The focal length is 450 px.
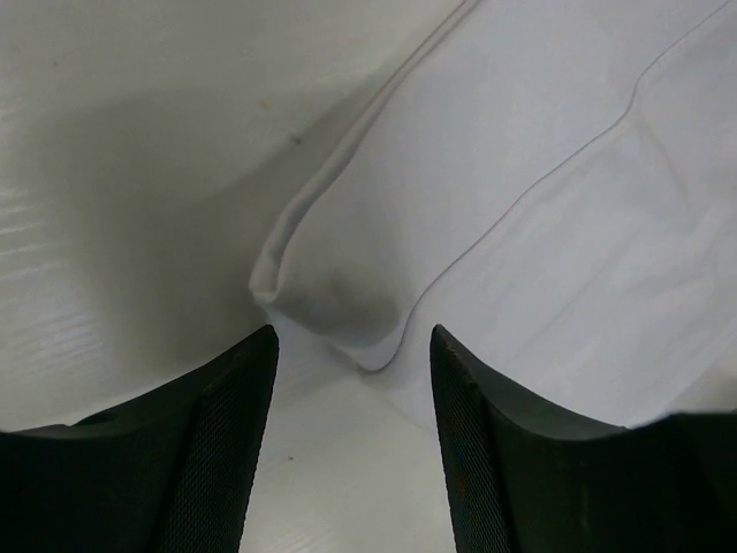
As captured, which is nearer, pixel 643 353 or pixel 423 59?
pixel 423 59

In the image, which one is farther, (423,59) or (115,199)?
(423,59)

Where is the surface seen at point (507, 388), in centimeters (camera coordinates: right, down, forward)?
(2.8, 2.2, 9.2)

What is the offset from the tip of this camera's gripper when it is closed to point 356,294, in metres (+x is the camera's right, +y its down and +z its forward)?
(0.002, -0.012, 0.009)

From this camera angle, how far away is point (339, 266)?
0.492 ft

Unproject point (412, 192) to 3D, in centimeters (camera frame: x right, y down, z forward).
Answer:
(1.5, -2.9, 15.1)

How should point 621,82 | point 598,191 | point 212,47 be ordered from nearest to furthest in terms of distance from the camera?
point 212,47
point 621,82
point 598,191

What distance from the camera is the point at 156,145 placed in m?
0.11

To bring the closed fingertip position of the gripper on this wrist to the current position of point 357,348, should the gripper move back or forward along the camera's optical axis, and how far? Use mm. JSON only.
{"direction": "forward", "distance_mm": 21}

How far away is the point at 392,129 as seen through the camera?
0.447 feet

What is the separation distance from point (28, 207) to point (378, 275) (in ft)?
0.33

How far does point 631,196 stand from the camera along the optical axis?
0.683 feet

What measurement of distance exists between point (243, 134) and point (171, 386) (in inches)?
2.56

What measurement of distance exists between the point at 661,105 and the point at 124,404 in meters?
0.22

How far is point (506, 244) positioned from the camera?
183mm

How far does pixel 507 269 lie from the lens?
0.19 m

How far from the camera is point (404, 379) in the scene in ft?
0.64

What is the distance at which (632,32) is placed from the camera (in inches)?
6.41

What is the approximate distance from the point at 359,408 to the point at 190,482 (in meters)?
0.11

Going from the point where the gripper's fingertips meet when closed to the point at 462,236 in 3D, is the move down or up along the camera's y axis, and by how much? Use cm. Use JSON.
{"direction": "up", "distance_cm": 3.3}

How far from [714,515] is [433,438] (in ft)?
0.67

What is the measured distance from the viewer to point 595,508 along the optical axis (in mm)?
47

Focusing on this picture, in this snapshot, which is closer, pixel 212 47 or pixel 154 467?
pixel 154 467

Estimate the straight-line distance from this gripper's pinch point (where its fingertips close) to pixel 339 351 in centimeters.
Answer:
2.1

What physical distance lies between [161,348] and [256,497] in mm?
86

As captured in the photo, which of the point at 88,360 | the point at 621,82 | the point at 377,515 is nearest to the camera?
the point at 88,360

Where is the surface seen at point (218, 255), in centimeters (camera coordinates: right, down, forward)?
(-4.3, -0.7, 12.9)
